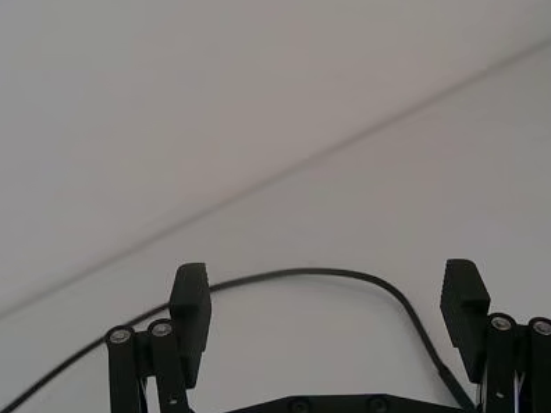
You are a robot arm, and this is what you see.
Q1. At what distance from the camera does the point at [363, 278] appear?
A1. ~0.373 meters.

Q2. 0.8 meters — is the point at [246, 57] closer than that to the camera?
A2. Yes.

